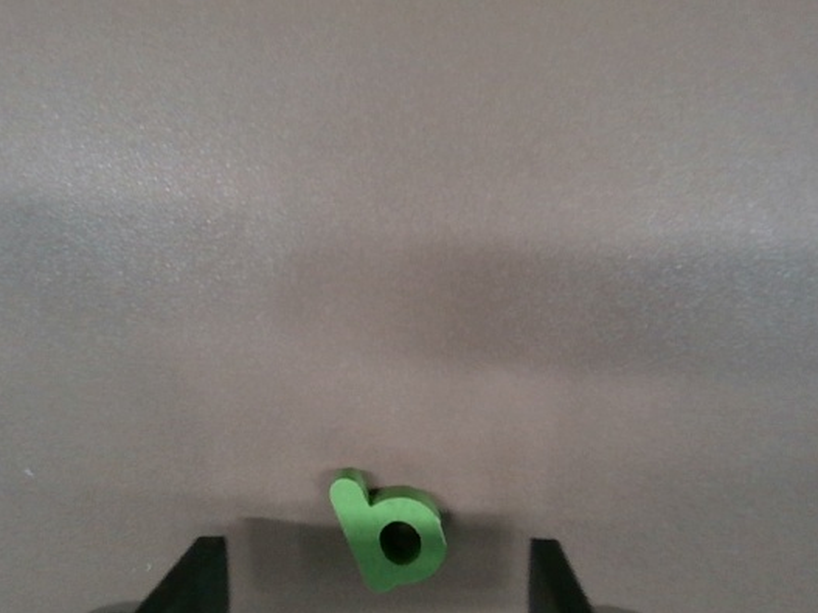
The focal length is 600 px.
Find the distance between the small green letter at (388, 533) and the camera. Round it. Reply in plain English.
Answer:
That's 6 inches.
